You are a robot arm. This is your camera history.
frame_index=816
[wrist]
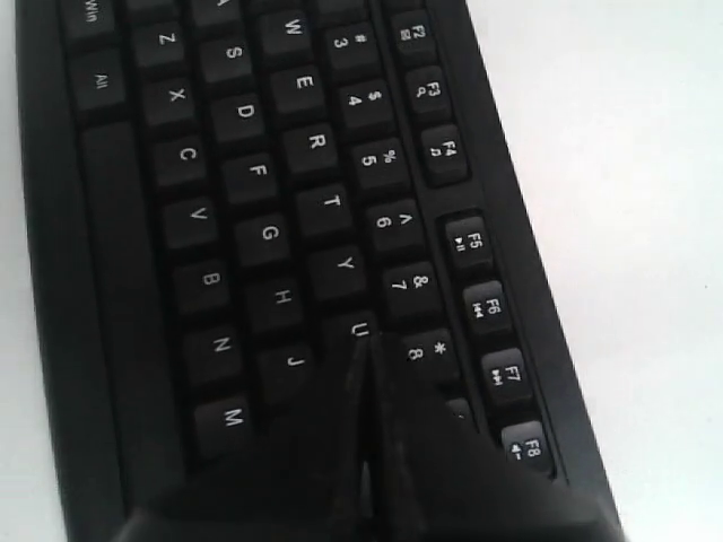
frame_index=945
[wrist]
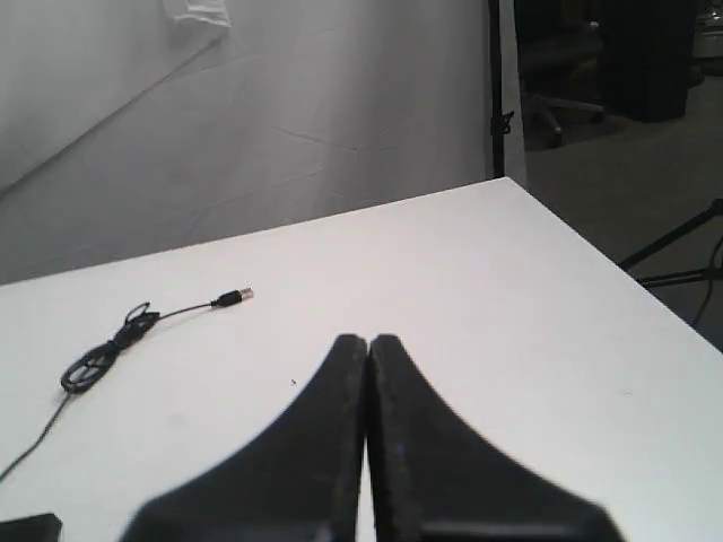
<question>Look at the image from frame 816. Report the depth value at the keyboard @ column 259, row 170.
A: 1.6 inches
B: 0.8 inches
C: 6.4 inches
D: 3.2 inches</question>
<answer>C</answer>
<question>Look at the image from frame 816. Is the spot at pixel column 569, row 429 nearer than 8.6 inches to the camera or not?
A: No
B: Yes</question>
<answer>B</answer>
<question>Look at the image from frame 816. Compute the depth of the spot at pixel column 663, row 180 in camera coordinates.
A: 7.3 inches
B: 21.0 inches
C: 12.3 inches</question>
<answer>A</answer>
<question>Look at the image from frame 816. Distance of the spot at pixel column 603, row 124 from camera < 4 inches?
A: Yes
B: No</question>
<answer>B</answer>
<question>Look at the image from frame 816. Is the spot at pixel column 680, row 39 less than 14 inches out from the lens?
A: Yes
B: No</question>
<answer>A</answer>
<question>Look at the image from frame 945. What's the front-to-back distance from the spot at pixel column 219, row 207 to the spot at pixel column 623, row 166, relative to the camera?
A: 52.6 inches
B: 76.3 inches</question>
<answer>A</answer>
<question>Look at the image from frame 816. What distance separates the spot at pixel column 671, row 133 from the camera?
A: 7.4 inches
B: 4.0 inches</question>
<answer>A</answer>
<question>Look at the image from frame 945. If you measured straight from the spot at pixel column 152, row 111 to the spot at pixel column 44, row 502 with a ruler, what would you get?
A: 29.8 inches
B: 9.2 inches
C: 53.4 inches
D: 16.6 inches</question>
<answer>A</answer>
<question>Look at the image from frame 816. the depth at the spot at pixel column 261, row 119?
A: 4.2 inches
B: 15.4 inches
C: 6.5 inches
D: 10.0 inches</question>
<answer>C</answer>
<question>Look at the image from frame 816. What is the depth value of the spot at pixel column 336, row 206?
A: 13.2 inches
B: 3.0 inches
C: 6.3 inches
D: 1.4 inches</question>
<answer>C</answer>
